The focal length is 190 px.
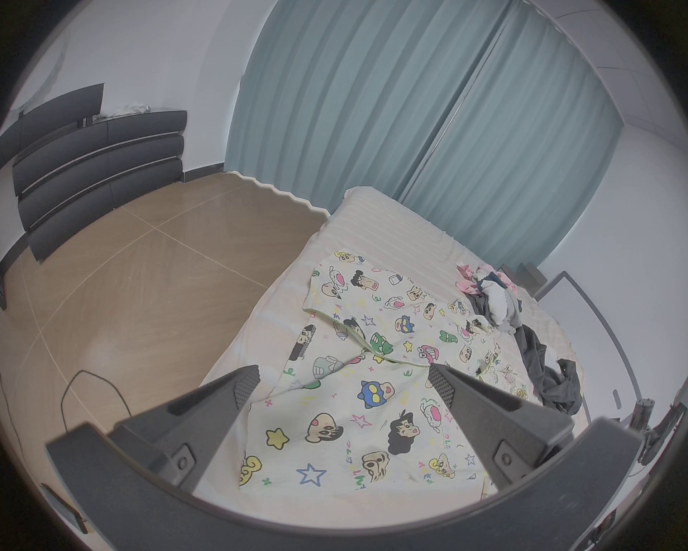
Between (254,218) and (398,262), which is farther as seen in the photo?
(254,218)

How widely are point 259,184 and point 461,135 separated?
5.814 feet

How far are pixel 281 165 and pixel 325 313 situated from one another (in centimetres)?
166.3

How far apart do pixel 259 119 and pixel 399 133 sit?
1.18 meters

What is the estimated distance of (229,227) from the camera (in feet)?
3.23

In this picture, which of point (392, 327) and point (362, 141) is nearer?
point (392, 327)

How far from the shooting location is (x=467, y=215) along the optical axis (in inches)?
54.13

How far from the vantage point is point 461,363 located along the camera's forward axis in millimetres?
350

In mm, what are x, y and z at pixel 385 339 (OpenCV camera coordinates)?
(74, 114, 320)

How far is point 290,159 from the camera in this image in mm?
1425

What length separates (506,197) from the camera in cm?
118.4

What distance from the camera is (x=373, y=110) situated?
1.08 metres

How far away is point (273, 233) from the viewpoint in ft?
3.71

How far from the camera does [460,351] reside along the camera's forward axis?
0.38 m

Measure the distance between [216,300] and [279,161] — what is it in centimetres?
136.7

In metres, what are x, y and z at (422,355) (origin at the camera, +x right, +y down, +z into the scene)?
(0.149, 0.152, 0.321)

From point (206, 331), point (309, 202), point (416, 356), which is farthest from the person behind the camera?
point (309, 202)

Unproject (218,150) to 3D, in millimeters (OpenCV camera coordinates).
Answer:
(-1139, -1137, 1282)

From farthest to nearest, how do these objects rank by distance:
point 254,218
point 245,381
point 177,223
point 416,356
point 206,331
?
1. point 254,218
2. point 177,223
3. point 206,331
4. point 416,356
5. point 245,381

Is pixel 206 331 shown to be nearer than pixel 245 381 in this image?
No

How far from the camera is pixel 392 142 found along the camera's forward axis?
3.951 feet

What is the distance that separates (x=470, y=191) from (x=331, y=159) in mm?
1164

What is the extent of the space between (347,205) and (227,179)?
1.36 meters
